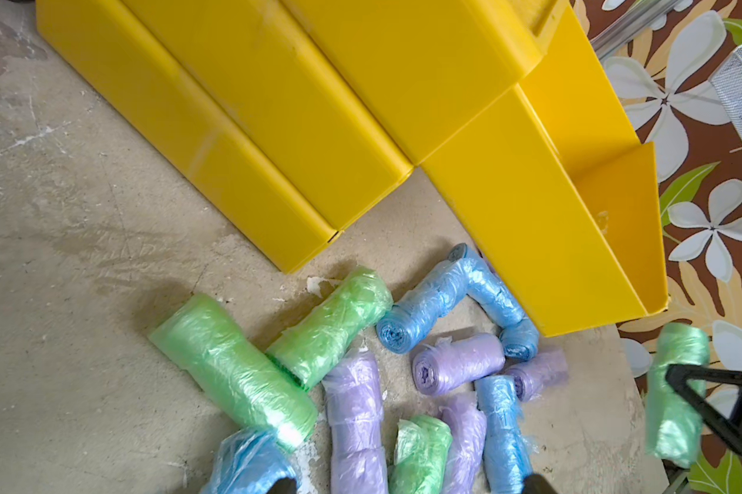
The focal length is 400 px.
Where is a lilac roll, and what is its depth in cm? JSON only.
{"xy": [354, 400], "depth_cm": 27.3}
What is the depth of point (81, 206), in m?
0.230
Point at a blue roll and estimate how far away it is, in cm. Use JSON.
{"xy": [507, 463], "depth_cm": 35.6}
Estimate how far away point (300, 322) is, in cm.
27.2
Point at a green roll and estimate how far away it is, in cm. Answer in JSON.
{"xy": [201, 338], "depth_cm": 22.1}
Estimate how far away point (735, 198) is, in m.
0.635
